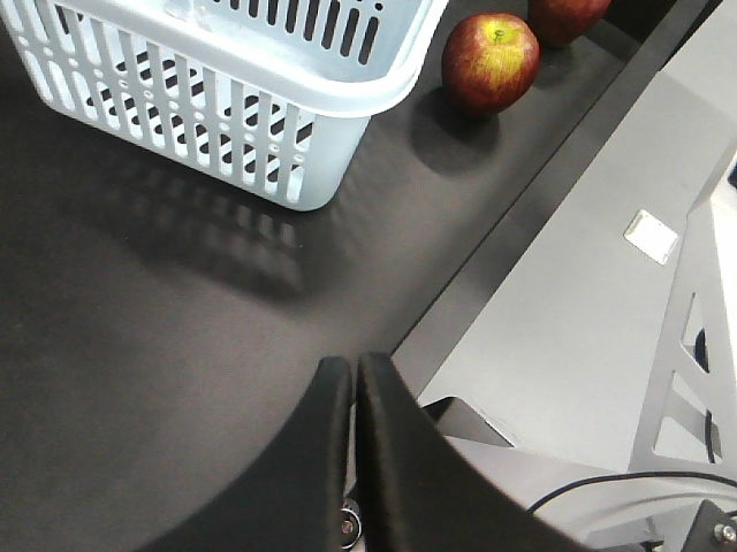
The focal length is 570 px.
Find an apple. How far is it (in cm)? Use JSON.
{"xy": [492, 48], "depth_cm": 43.5}
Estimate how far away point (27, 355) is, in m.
0.325
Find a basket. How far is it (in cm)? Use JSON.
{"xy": [293, 75], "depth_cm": 27.3}
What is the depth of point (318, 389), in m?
0.099
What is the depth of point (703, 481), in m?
0.437
